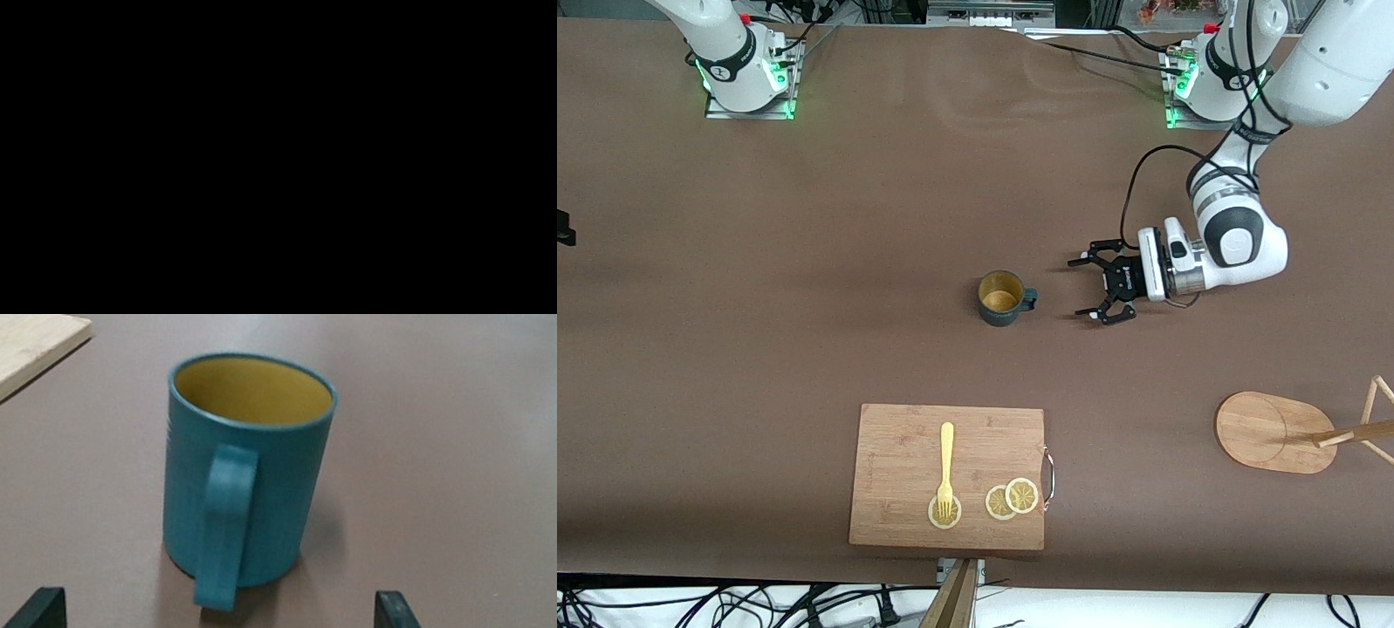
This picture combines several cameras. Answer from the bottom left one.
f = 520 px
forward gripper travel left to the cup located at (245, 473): 48 mm
